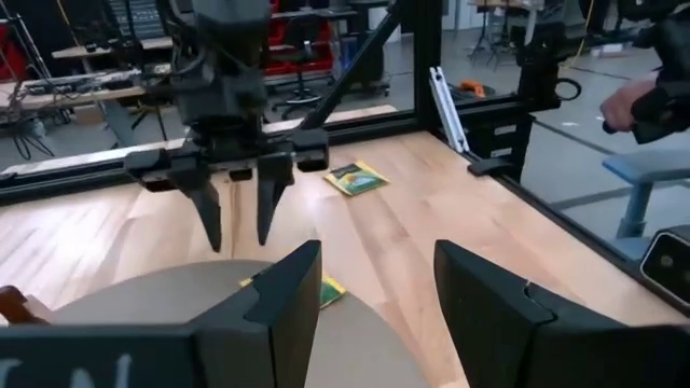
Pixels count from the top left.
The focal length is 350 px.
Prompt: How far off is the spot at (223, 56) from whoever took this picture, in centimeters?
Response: 28.3 centimeters

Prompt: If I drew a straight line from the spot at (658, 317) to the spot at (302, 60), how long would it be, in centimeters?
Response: 356.0 centimeters

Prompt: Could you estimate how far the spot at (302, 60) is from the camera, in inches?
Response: 135.5 inches

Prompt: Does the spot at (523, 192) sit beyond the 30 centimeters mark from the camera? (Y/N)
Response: Y

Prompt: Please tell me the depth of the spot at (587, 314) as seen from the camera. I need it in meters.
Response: 0.061 meters

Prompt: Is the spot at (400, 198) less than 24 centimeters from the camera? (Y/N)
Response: N

